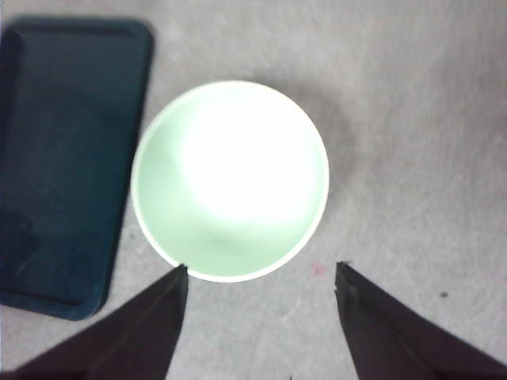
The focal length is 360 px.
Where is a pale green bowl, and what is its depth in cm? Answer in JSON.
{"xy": [231, 168], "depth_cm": 29.8}
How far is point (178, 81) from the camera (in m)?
0.311
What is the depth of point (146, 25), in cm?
32.1
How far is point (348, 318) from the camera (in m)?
0.108
